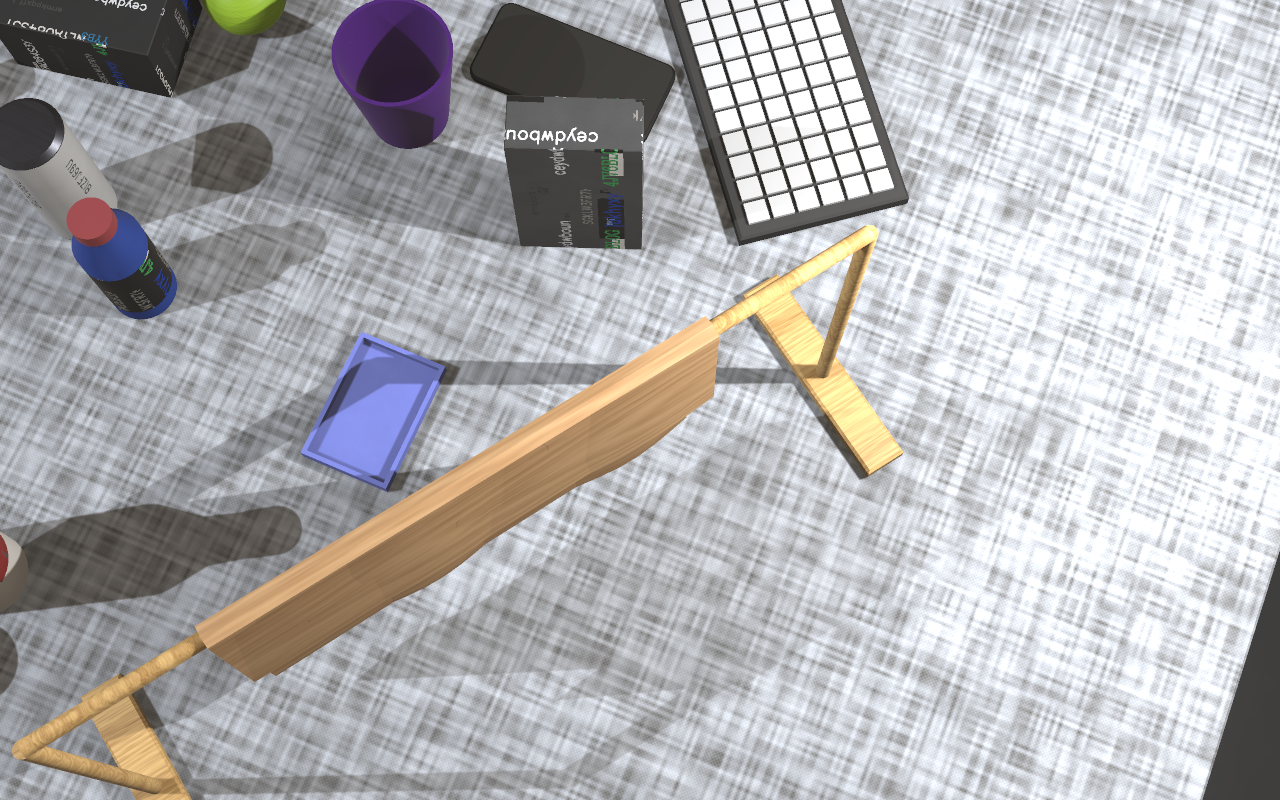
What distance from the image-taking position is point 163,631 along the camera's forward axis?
1.192m

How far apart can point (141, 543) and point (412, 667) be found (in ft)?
0.695

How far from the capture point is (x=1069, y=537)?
121.3 centimetres

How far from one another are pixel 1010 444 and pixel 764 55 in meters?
0.345

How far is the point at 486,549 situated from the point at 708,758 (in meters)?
0.211

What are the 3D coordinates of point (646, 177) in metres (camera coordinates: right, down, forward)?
(0.005, -0.166, 1.291)

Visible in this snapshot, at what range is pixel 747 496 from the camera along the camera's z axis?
1.221 meters

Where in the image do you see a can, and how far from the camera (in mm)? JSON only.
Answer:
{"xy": [48, 162], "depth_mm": 1155}

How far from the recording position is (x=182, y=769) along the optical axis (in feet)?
3.824

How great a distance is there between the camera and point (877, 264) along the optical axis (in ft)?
4.172

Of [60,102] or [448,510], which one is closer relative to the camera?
[448,510]

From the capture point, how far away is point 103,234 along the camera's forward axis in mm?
1137

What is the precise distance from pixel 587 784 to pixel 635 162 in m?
0.417

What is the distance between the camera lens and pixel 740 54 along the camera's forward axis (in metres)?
1.302

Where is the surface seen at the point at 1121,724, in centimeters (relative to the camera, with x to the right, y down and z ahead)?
(32.8, 22.1, 117.5)

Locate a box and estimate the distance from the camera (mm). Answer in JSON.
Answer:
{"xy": [576, 170], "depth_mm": 1142}

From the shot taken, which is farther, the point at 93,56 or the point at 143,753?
the point at 93,56

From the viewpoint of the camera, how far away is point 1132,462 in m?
1.229

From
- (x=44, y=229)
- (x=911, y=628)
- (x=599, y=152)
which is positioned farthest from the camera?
(x=44, y=229)
